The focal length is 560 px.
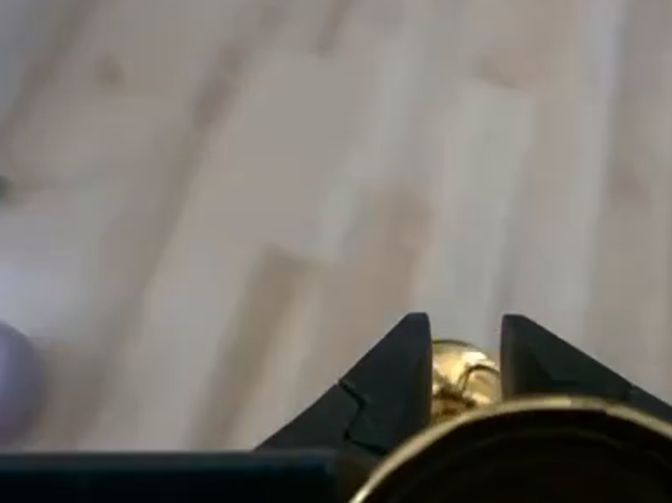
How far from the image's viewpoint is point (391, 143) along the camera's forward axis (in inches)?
13.61

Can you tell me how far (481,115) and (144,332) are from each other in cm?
23.5

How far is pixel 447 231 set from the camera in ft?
1.074

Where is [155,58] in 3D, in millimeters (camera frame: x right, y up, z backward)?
(-111, 120, -364)

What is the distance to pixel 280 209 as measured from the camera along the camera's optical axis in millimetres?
332

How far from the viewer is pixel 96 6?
37.6 cm

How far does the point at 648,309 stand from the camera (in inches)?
12.23

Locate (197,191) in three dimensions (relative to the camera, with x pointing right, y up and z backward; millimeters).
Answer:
(-78, 35, -336)

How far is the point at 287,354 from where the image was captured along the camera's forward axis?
12.07 inches

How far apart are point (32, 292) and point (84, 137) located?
9.3 centimetres

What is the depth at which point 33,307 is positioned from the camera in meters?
0.316

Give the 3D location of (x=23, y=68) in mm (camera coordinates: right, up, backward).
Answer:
(-185, 110, -362)

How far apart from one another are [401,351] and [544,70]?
0.334m

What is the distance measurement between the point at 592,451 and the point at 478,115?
317 mm

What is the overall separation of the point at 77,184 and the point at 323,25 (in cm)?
18.0

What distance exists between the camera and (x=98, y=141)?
0.346 m

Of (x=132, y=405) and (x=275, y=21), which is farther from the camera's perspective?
(x=275, y=21)

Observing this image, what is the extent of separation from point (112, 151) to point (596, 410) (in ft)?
1.087

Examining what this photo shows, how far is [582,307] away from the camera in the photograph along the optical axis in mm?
312

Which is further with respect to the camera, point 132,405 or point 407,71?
point 407,71
